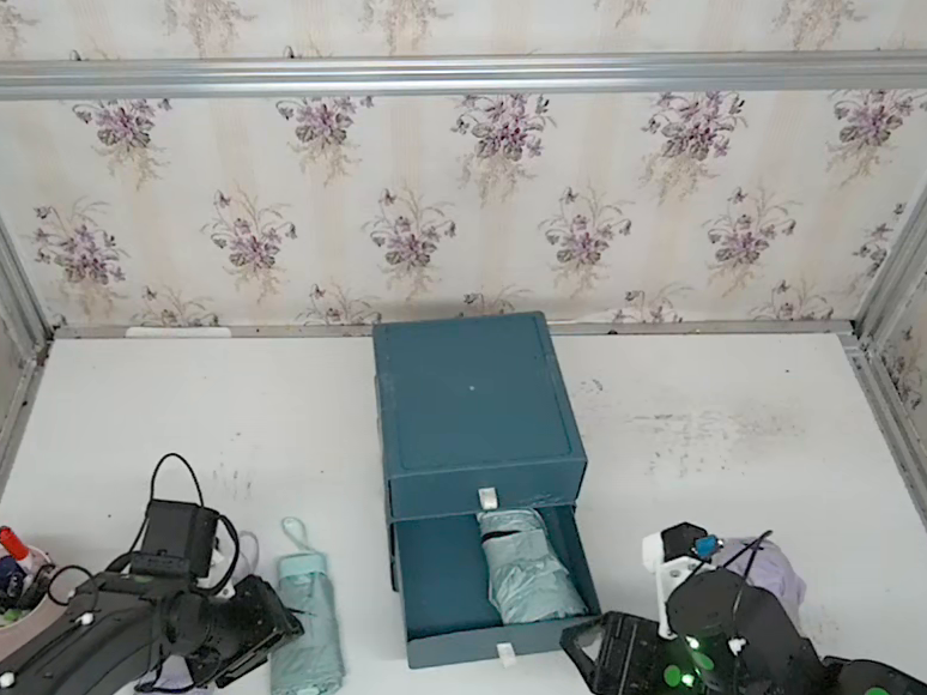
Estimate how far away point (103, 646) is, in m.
0.575
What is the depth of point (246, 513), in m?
1.056
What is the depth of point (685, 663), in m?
0.641
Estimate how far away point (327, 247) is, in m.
1.173
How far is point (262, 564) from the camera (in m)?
0.994
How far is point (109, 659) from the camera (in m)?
0.584
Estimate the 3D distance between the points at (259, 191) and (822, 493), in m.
0.796
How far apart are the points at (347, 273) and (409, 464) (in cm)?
46.7
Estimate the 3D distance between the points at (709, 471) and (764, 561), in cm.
18.5
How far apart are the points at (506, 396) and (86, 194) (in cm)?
61.7
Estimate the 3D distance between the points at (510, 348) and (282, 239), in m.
0.416
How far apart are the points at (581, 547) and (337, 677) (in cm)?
28.0
